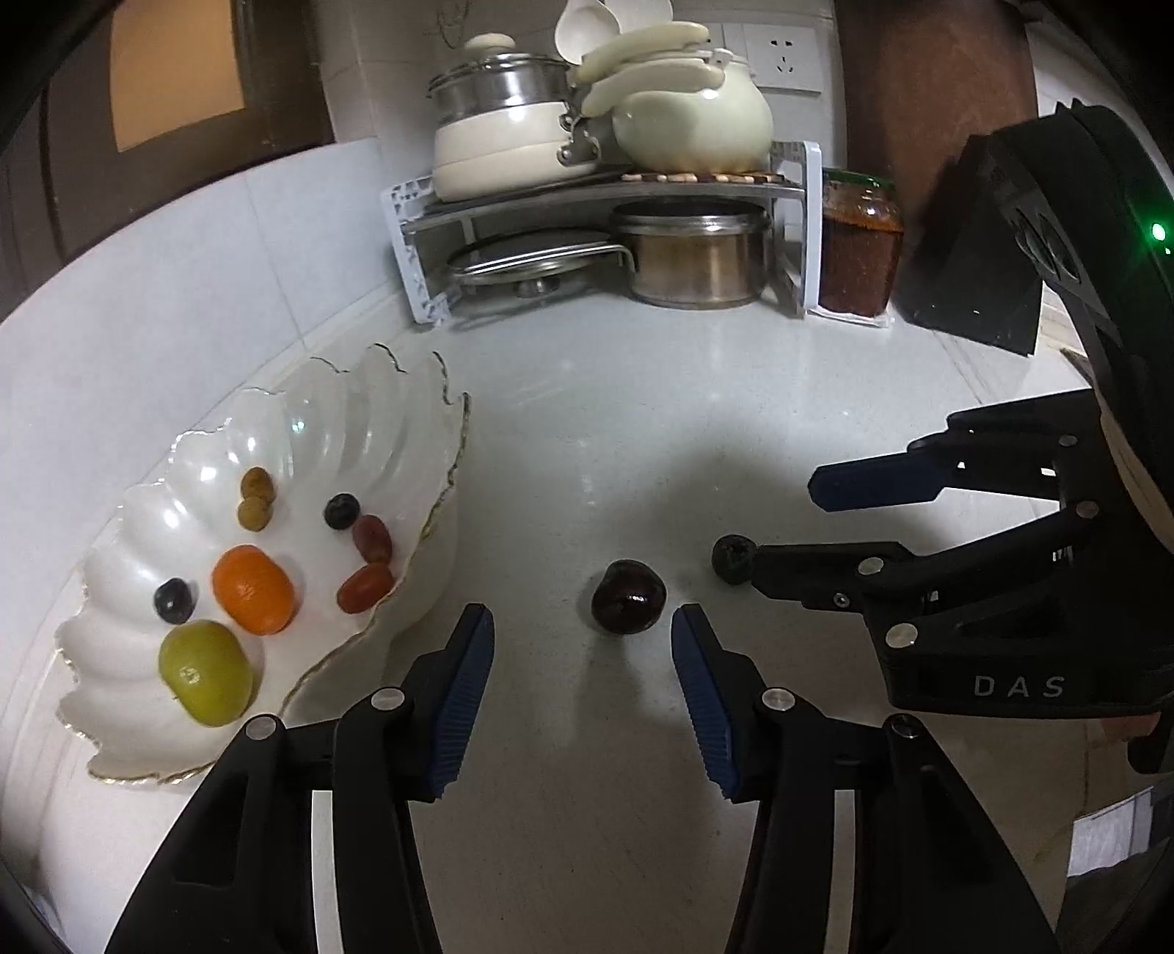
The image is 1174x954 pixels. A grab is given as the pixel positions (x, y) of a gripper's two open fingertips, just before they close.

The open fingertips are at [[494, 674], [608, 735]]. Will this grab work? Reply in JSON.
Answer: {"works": false, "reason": "misses"}

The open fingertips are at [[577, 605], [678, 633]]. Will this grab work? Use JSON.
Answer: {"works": true}

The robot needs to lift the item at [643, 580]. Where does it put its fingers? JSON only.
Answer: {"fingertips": [[566, 616], [692, 602]]}

